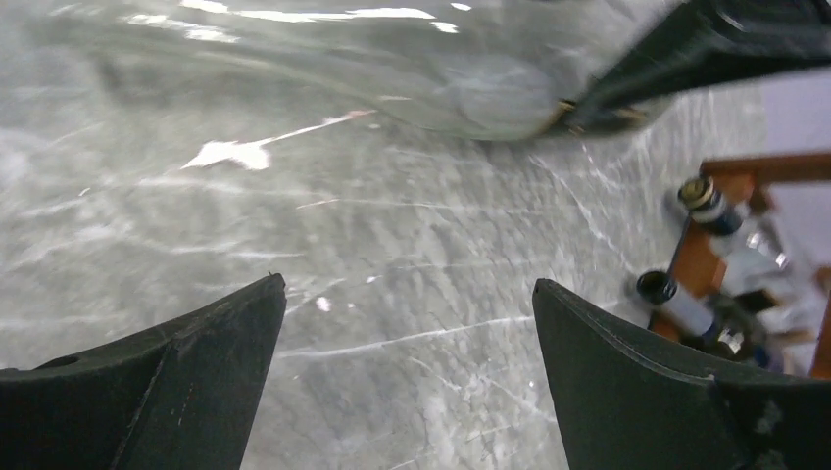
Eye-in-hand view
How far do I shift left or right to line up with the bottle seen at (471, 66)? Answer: right 3.5 centimeters
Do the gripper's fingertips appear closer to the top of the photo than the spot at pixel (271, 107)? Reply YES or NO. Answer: NO
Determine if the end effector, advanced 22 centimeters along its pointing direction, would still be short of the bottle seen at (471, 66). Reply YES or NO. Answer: NO
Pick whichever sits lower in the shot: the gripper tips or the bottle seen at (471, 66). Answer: the gripper tips
